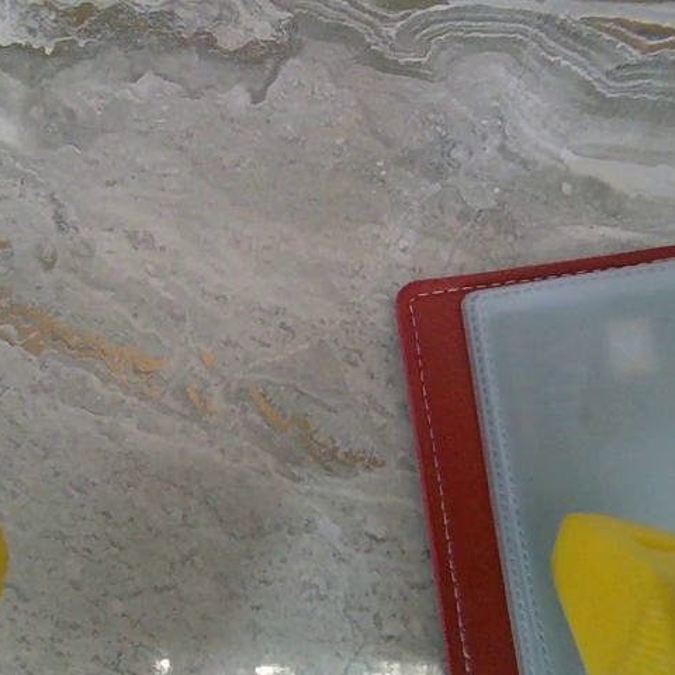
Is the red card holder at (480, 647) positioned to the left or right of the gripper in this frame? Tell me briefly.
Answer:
My answer: right.
